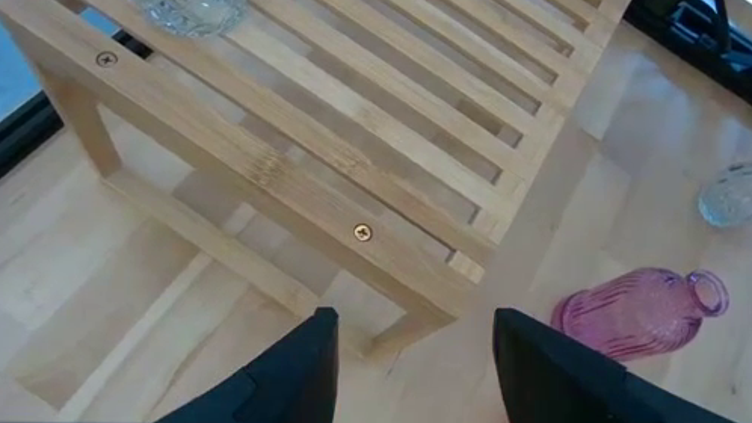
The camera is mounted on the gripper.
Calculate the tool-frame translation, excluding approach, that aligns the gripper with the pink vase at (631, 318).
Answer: 6.8 in to the right / 4.3 in down
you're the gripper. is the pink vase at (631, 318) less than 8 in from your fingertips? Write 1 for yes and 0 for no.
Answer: 0
